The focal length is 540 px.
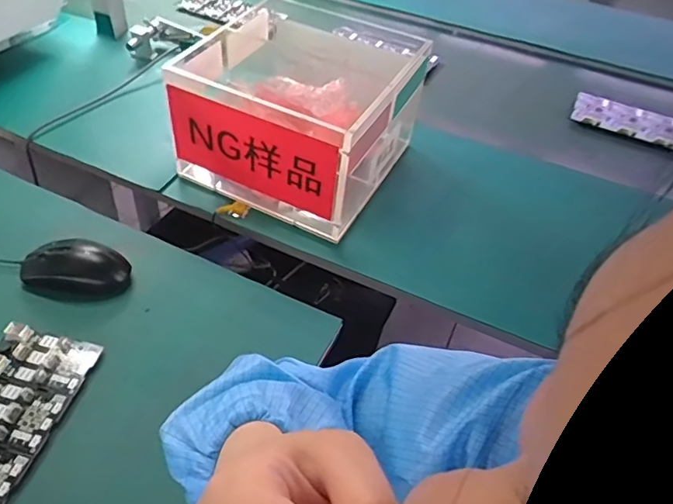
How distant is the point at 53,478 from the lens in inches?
16.67

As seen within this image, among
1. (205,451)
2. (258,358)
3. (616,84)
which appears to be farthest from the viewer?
(616,84)

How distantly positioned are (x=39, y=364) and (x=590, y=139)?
2.770 feet

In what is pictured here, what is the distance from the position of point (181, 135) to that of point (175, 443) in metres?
0.486

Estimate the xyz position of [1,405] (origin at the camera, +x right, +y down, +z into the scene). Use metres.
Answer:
(-0.295, 0.135, 0.461)

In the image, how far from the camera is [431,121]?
0.915m

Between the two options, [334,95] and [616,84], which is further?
[616,84]

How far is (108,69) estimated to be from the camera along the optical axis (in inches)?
35.67

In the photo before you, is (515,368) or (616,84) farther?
(616,84)

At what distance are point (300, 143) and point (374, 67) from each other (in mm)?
226

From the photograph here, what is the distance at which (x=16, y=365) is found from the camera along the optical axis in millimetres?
489

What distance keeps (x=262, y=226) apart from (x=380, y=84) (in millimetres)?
266

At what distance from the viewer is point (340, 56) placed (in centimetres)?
76.3

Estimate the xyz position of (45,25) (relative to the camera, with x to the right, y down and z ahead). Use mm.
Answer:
(-533, -415, 962)

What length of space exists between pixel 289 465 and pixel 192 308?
406mm

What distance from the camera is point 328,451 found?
0.592ft

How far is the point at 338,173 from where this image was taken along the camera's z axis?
611mm

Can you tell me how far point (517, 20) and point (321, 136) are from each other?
74.0 centimetres

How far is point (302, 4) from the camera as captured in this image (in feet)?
3.990

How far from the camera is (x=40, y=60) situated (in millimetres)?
911

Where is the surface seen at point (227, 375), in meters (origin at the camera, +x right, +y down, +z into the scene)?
(-0.067, 0.076, 0.331)

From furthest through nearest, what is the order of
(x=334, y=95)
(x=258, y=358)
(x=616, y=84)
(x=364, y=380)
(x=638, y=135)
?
(x=616, y=84) > (x=638, y=135) > (x=334, y=95) > (x=364, y=380) > (x=258, y=358)

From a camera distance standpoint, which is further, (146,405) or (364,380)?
(146,405)
